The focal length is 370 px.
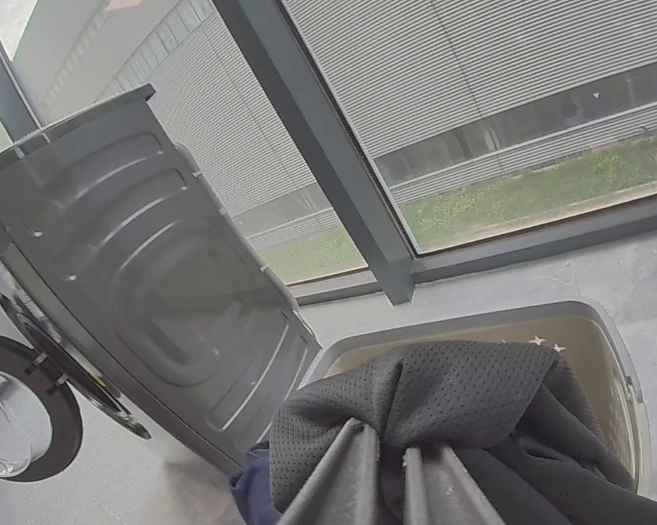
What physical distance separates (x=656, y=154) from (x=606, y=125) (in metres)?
0.167

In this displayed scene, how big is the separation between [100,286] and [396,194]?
811mm

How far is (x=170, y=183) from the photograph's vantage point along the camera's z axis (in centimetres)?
68.4

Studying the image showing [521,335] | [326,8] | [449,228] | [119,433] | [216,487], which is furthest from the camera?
[119,433]

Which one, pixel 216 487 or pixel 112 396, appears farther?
pixel 216 487

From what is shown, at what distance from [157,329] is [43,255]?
0.734 ft

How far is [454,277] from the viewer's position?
3.493ft

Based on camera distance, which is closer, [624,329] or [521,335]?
[521,335]

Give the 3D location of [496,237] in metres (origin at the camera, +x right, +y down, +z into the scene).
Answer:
(0.493, -0.067, 0.998)

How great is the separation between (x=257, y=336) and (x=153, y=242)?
0.955ft

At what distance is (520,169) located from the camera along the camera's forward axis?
866 millimetres

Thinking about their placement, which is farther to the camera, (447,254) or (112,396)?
(447,254)

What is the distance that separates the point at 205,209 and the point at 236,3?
0.481 m

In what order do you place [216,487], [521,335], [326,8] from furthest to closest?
[216,487]
[326,8]
[521,335]

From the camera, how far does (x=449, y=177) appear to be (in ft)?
3.168

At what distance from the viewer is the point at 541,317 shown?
0.368 m

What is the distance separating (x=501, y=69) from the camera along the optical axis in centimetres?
72.8

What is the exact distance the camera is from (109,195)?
583 mm

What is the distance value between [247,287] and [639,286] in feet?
2.886

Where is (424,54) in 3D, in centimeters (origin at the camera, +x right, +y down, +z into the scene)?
(22.5, -50.7, 77.9)

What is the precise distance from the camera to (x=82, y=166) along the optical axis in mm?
550

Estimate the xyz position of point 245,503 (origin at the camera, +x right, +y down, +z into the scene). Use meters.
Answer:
(-0.096, 0.263, 0.362)

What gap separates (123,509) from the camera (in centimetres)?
98.9
